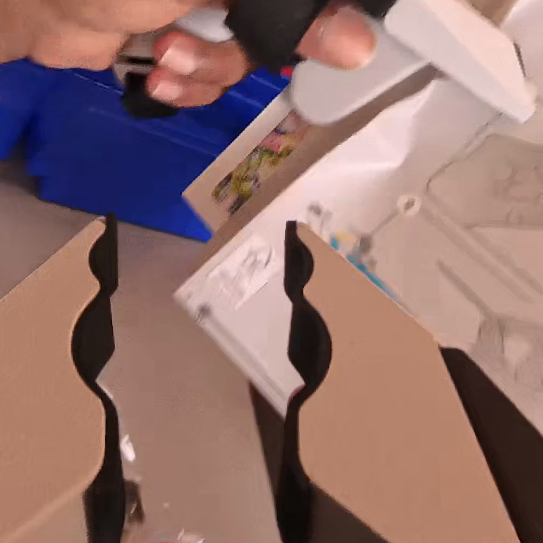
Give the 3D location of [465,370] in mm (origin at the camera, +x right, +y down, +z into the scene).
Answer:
(29, 16, 92)

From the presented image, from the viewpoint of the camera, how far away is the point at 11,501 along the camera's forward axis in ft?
0.211

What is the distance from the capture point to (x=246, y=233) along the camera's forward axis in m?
0.224

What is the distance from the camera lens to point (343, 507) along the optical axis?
0.069 m

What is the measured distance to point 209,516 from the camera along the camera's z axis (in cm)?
35.4

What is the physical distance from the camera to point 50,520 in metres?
0.063

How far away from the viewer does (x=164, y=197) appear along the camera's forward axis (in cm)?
44.6

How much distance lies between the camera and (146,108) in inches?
9.10

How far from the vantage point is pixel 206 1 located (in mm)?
181

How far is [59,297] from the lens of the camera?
0.099m
